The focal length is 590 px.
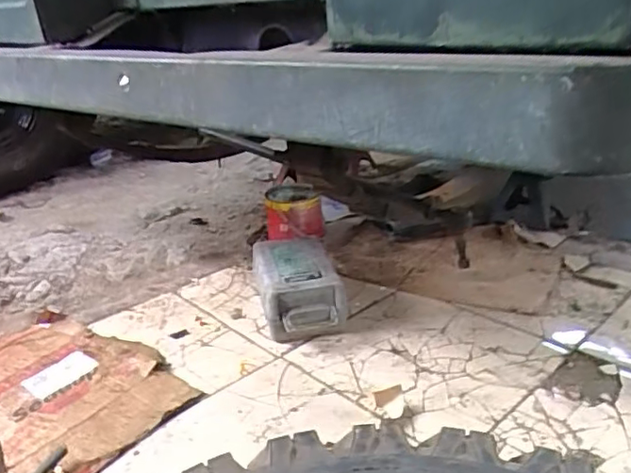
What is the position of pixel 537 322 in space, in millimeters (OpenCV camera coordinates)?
(422, 165, 1142)

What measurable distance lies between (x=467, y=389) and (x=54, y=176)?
155.4 centimetres

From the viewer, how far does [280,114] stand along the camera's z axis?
683 millimetres

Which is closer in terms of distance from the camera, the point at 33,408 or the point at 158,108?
the point at 158,108

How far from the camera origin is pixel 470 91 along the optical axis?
0.52 m

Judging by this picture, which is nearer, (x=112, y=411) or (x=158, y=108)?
(x=158, y=108)

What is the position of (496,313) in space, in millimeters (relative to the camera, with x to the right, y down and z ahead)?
(361, 154, 1195)

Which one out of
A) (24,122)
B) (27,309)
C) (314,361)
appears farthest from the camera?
(24,122)

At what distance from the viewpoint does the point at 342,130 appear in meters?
0.63

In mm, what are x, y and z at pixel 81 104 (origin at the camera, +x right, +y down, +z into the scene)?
(-369, -209, 920)

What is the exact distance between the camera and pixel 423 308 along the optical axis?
1232mm

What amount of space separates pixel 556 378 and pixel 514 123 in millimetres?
649

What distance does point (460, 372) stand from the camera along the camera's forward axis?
1.06 m

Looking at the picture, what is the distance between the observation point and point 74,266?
4.702 feet

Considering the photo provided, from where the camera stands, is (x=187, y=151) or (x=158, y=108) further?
(x=187, y=151)

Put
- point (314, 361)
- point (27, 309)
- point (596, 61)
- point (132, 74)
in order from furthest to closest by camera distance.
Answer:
point (27, 309) → point (314, 361) → point (132, 74) → point (596, 61)

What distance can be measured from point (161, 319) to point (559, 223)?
99.1cm

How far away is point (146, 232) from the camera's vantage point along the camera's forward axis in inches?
64.68

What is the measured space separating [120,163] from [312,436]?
1.67 meters

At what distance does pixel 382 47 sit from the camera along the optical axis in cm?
65.2

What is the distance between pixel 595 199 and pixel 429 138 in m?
1.04

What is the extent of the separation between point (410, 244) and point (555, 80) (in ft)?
3.22

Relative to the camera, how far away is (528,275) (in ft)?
4.23
